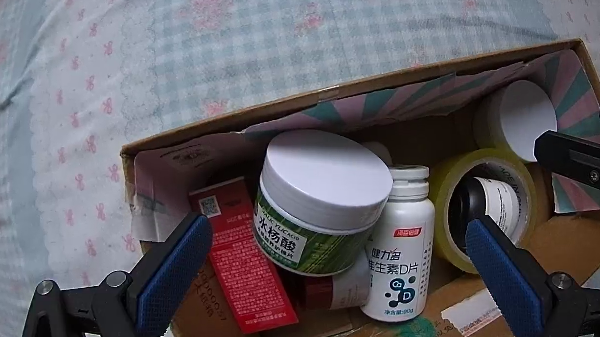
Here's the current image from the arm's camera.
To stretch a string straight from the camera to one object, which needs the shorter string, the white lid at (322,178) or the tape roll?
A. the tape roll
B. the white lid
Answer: B
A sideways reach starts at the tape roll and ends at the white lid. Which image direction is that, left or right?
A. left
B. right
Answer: A
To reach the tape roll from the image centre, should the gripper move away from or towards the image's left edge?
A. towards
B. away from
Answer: B
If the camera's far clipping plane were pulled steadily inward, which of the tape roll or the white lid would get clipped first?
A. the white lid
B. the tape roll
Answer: B
